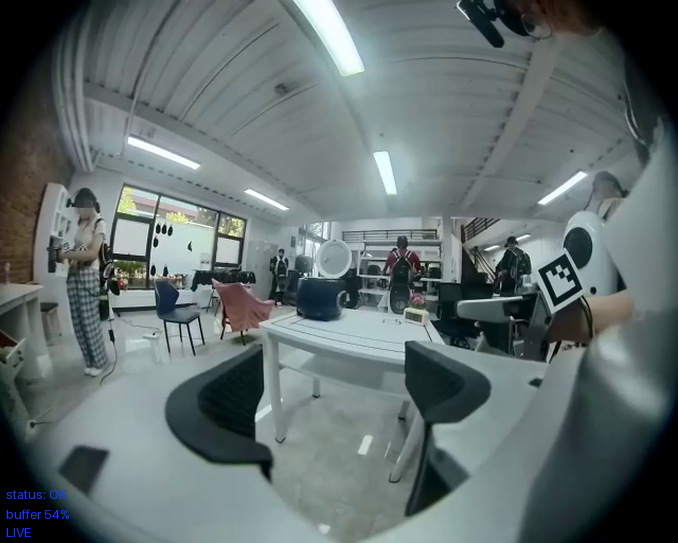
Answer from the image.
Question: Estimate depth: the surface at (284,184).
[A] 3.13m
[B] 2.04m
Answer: A

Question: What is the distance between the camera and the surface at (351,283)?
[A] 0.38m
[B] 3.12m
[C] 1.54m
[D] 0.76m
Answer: B

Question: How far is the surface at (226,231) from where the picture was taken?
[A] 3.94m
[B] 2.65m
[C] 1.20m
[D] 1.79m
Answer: A

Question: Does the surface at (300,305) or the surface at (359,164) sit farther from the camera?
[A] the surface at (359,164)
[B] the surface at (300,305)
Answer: A

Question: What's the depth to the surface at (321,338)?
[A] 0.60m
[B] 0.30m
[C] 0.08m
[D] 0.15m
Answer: A

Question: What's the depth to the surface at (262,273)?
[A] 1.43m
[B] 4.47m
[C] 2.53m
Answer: B

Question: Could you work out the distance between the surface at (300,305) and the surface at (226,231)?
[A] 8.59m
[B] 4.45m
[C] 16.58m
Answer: B

